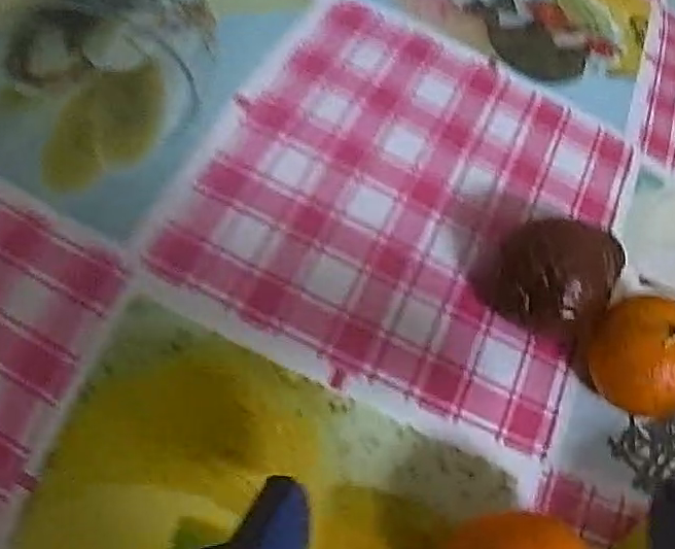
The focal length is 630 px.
Operator: Determine whether point column 511, row 247 is positioned farther from the camera than point column 455, row 75. True or false?
Robot: False.
Operator: Determine whether point column 375, row 260 is positioned farther from the camera than point column 41, row 336. True or false?
Robot: True.
Operator: Please tell me the depth of point column 314, row 95 as seen from the camera. Report lengths in cm.
Robot: 19.5 cm.
Operator: What's the camera depth reading for point column 71, row 129 in cm?
Robot: 17.5 cm.
